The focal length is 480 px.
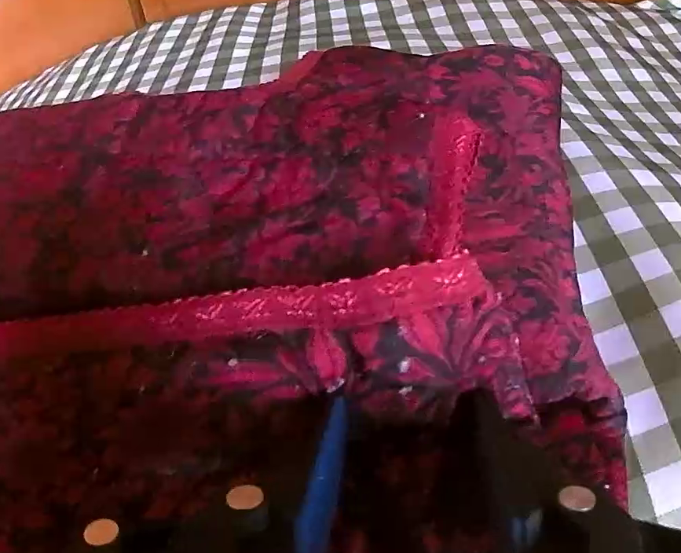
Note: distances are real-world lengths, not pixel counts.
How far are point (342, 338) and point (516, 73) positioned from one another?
0.17 m

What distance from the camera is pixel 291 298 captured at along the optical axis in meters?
0.14

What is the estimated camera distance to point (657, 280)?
0.590 feet

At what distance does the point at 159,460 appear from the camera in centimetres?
12.7

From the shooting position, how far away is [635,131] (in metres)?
0.27

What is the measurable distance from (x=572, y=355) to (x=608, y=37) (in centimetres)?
39.4

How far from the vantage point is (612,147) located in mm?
252

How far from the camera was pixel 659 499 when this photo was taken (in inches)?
4.85

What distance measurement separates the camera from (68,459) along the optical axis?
129 mm

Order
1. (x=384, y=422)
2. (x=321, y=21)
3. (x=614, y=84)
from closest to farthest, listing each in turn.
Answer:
(x=384, y=422)
(x=614, y=84)
(x=321, y=21)

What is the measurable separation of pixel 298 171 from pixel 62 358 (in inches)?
4.36

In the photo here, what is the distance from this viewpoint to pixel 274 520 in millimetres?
74

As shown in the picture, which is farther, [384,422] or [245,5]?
[245,5]

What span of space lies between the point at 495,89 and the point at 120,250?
0.18 metres

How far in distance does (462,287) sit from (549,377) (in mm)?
37

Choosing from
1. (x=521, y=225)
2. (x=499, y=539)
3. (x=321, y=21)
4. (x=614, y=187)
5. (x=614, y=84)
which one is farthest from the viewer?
(x=321, y=21)

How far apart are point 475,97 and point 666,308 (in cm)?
12.5

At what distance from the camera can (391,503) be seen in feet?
0.36

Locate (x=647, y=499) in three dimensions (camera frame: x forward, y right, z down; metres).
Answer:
(0.125, 0.098, 0.073)

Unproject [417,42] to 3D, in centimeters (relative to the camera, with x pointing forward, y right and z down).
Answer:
(38.4, 6.1, -20.1)

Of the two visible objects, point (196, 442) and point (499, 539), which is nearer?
point (499, 539)

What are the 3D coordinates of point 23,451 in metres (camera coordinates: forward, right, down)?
(0.131, -0.108, 0.056)

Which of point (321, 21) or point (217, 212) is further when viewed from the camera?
point (321, 21)
